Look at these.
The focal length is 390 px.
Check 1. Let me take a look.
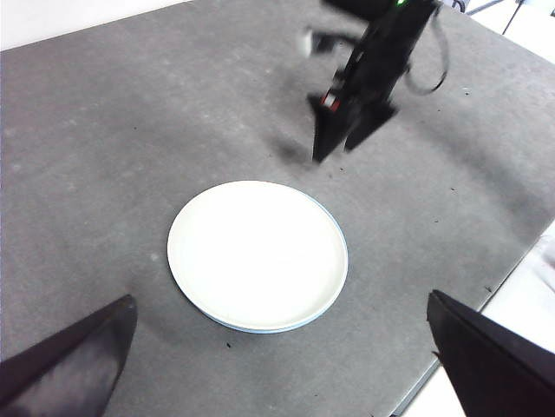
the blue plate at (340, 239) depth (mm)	491
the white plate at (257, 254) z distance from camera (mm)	478
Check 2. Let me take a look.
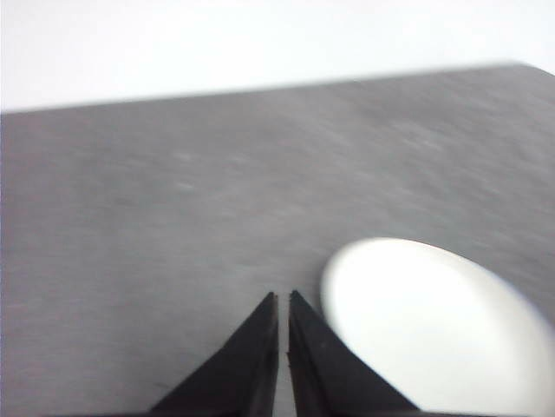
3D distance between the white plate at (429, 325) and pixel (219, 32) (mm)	576
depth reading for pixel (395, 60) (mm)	873
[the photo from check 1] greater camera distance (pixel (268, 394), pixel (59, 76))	pixel (59, 76)
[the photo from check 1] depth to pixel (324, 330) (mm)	430
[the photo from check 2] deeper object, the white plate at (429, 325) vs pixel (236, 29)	pixel (236, 29)
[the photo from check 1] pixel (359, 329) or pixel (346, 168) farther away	pixel (346, 168)
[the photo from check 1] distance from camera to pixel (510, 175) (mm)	618
